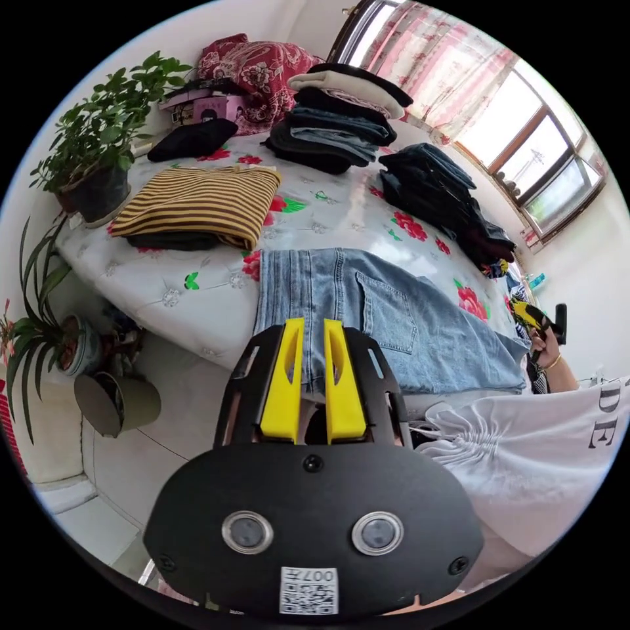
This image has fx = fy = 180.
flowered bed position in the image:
(216,289)
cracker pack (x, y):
no cracker pack in this image
